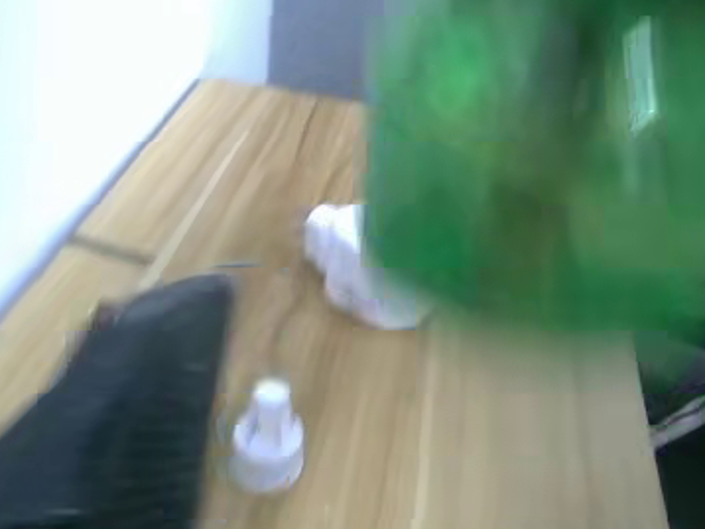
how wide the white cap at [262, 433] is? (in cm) The real width of the white cap at [262, 433] is roughly 2.7 centimetres.
